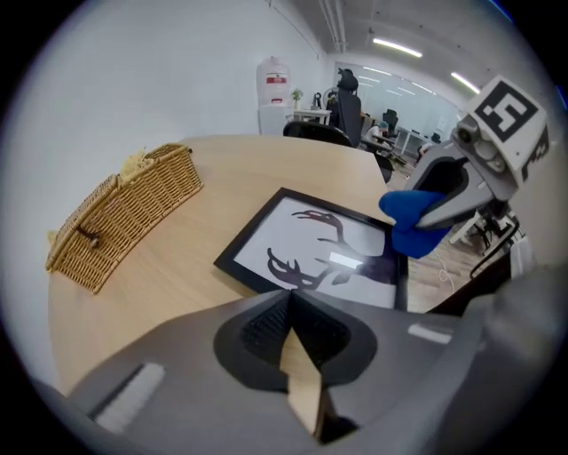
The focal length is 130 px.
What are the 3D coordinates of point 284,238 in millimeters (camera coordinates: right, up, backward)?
(-2, -14, -158)

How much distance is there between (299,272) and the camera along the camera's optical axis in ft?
0.43

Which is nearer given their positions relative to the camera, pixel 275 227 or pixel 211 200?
pixel 275 227

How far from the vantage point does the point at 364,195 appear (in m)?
0.23

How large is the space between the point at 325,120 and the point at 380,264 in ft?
7.22

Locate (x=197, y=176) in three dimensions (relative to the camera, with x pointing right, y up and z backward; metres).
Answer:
(-0.173, 0.099, -0.226)

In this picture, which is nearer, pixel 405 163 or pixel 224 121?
pixel 224 121

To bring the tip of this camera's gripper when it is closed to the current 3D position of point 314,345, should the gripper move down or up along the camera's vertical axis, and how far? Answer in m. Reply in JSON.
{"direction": "down", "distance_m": 0.025}

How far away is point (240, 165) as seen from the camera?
30.1cm

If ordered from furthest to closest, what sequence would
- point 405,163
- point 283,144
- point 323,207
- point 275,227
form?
point 405,163 → point 283,144 → point 323,207 → point 275,227

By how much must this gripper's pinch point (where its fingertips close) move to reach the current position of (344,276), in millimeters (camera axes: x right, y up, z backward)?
(52, 2, -17)

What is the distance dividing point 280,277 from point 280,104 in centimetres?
156.3

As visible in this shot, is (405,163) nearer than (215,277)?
No

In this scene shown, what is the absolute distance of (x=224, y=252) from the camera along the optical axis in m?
0.14

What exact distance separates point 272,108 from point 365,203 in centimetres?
142.7

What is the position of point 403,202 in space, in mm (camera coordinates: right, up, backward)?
(131, 28, -120)

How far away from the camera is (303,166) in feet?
0.96

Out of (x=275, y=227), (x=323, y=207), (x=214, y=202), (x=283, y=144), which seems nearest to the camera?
(x=275, y=227)

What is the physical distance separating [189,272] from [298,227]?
0.14m

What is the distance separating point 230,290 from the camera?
0.411 ft

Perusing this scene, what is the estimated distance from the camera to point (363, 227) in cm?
16.9

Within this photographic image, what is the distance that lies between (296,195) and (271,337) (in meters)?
0.18

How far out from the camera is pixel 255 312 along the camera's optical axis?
2.59 inches

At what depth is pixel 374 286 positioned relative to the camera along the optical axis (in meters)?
0.12

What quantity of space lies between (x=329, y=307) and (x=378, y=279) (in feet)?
0.30

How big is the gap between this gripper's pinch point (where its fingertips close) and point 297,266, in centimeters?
2.9

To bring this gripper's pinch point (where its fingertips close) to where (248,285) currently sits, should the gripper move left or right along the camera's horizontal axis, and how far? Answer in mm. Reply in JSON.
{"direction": "left", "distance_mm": 43}
